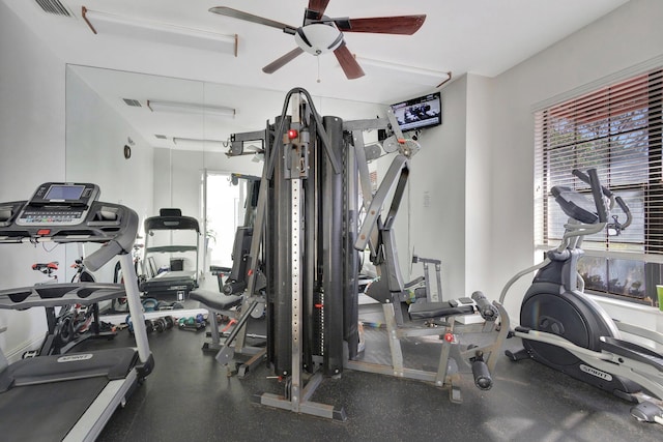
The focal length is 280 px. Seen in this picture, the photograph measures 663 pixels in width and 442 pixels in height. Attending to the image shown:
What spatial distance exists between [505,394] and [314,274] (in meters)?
1.62

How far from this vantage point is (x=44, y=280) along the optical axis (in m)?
2.78

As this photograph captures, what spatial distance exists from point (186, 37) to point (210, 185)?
2815mm

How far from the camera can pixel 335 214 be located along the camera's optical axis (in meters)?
2.13

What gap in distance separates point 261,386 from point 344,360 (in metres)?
0.66

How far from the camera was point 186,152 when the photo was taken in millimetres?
5188

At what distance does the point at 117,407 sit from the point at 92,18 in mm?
3049

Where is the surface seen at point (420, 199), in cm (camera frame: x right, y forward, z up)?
(135, 430, 33)

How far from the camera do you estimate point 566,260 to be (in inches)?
90.1

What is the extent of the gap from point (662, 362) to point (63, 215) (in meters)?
3.78

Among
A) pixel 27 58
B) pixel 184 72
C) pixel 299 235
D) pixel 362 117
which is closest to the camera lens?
pixel 299 235

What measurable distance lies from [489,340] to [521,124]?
241 centimetres

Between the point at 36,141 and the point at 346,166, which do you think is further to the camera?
the point at 36,141

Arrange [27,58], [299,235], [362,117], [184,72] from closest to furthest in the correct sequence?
[299,235], [27,58], [184,72], [362,117]

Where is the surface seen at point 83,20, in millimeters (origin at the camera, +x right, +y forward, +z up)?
(-2224, 2533, 1802)

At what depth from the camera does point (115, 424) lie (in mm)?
1714

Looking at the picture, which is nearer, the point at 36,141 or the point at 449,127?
the point at 36,141

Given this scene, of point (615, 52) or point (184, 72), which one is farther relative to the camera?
point (184, 72)

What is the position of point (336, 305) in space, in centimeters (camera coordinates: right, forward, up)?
(4, 213, -64)

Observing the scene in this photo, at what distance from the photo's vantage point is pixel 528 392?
2055 mm

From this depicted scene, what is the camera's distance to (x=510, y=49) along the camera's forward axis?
9.61 ft

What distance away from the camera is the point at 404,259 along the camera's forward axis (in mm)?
4613

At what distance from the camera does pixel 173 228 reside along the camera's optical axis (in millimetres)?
4055
